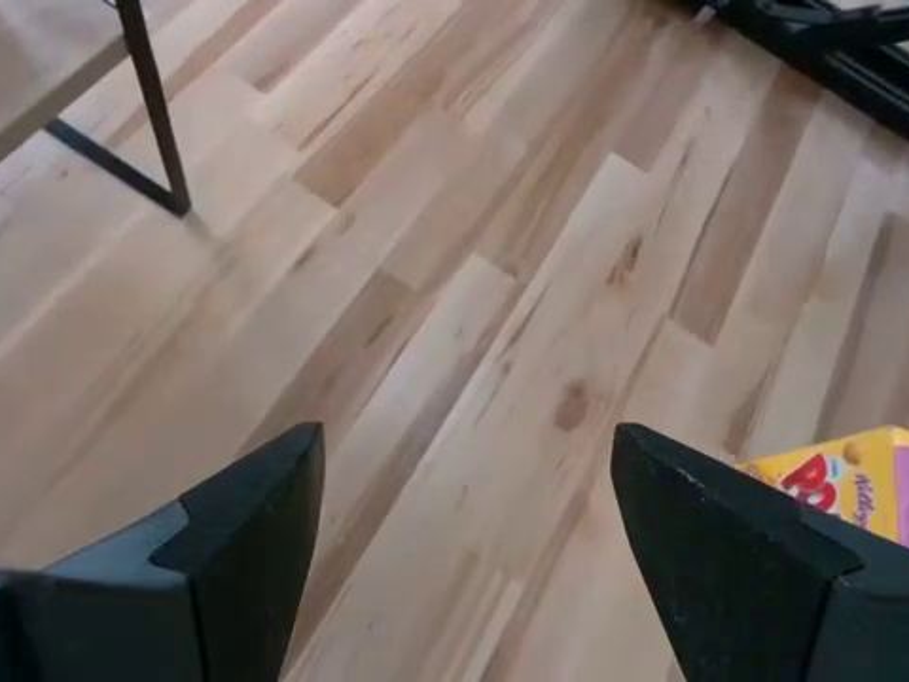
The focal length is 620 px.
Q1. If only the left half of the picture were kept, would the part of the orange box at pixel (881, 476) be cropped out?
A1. Yes.

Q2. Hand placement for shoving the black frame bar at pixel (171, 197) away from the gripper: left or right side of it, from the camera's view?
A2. Right.

